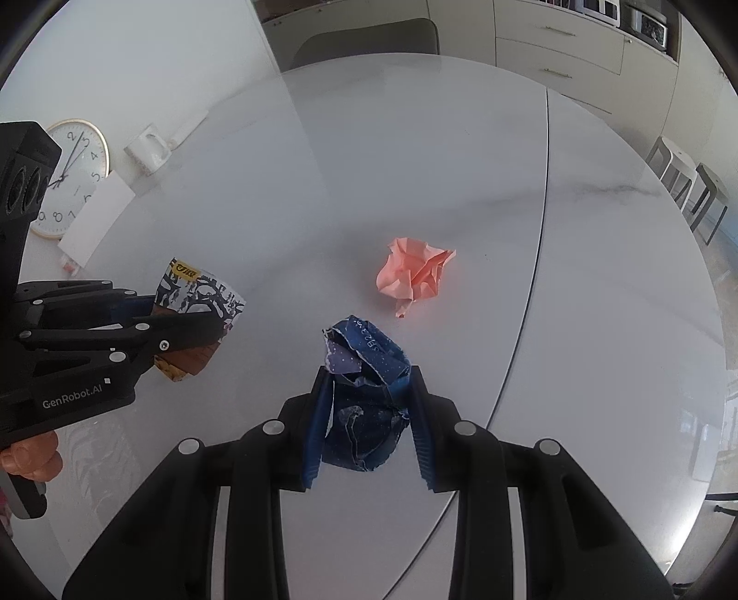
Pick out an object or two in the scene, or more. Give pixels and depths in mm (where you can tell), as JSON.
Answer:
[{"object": "white marble-look table", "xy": [577, 193], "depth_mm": 194}, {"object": "wall clock", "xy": [78, 180]}, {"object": "chair", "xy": [364, 38]}]

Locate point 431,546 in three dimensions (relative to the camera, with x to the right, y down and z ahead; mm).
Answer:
(34, 129, 108)

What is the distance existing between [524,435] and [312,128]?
0.40 m

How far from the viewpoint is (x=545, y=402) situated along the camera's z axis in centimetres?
13.2

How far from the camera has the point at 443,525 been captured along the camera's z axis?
0.11m

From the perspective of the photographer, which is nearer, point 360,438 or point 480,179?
point 360,438

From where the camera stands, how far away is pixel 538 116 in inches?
10.39

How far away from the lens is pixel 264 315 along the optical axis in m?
0.20

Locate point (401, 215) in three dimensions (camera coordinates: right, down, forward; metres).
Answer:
(0.026, -0.069, 0.214)

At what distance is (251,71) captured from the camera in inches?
23.69

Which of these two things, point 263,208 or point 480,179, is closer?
point 480,179

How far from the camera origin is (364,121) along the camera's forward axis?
306 mm

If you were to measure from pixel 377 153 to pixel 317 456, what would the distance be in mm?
274

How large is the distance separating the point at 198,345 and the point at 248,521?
97 mm

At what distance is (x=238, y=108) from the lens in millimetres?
481

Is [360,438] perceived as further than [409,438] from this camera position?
No

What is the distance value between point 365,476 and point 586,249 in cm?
21.9

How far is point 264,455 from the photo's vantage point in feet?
0.20
